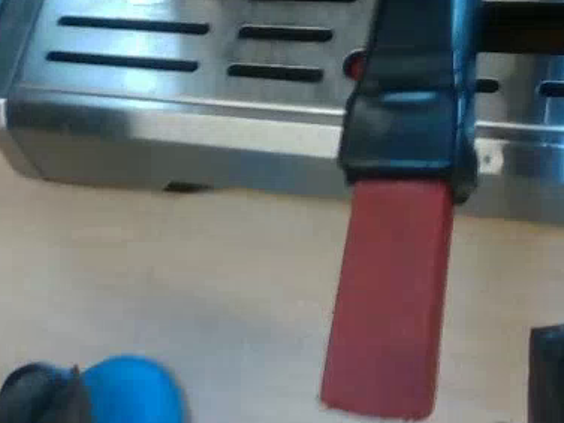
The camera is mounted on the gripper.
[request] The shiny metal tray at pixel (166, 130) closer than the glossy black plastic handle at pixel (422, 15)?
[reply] no
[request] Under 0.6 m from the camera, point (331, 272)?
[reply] yes
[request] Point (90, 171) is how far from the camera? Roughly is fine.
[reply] Depth: 37 cm.
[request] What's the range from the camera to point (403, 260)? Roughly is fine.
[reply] I'd estimate 18 cm.
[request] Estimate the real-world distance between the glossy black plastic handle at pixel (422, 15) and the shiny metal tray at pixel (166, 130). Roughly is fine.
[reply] Best guess: 16 cm.
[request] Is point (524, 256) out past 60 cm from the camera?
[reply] no
